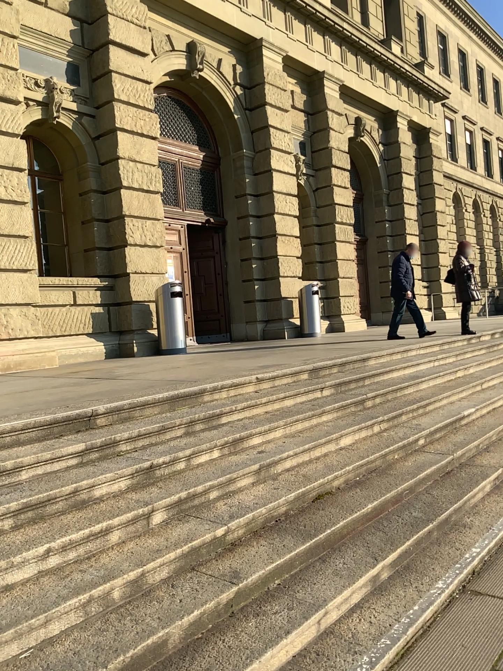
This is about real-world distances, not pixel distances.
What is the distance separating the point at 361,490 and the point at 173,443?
132cm

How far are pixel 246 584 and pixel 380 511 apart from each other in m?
1.25

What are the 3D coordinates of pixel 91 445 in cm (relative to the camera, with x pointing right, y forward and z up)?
(-99, 347, -73)

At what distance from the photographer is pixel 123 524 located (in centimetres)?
288

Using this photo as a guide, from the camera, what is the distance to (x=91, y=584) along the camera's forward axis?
246 cm

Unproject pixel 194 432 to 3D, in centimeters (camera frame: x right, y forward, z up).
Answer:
(-41, 408, -76)

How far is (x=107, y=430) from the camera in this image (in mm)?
3748

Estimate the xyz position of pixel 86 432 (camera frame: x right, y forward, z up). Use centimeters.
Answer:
(-107, 363, -68)

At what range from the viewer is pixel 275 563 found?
112 inches

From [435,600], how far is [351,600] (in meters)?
0.45

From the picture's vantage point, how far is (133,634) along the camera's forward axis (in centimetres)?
226

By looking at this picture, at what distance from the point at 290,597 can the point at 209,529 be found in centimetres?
57

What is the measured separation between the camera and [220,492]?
133 inches

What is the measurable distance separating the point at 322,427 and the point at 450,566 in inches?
68.1

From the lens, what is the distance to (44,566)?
2484 millimetres

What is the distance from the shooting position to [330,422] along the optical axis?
4.85m

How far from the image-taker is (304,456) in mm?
4105
